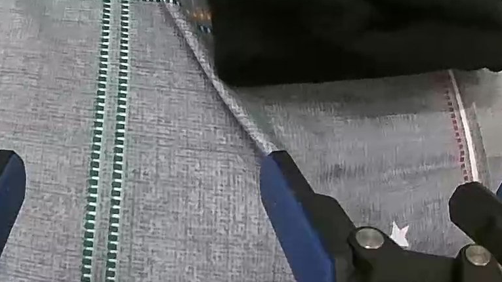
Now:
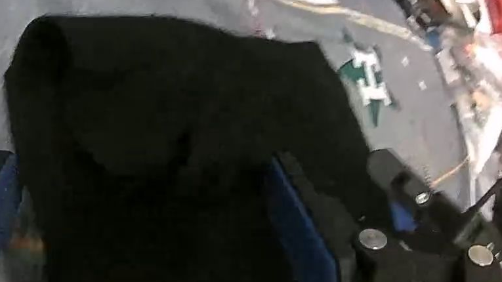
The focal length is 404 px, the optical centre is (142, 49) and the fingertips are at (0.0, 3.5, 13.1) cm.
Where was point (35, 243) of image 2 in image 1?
[205, 15]
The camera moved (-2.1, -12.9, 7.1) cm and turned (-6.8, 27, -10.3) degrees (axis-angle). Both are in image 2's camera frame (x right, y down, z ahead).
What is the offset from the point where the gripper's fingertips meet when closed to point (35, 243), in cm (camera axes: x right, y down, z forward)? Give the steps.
In image 1: (205, 15)
Lens distortion: too large to triangulate
Depth: about 14.3 cm
Right of the camera: about -4.2 cm
Down from the camera: about 7.7 cm
From the fingertips = (right, down, depth) - fingertips = (-4.2, 7.7, 14.3) - (0.0, 3.5, 13.1) = (-4.2, 4.2, 1.2) cm
Would closing now pinch that exact spot? no
